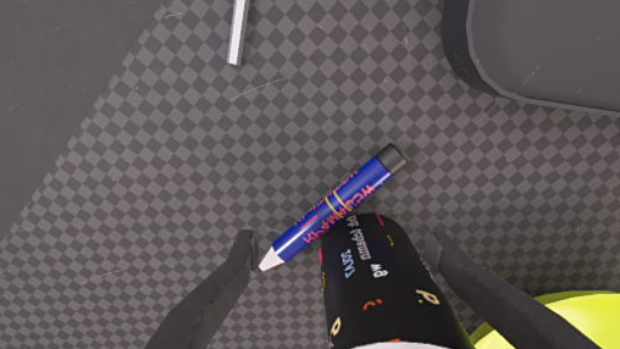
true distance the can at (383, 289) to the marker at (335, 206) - 2.7 in
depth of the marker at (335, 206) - 8.4 in
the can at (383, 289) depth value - 6.2 in
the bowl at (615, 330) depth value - 10.5 in
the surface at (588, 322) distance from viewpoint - 10.7 in
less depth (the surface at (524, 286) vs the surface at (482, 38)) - the surface at (482, 38)
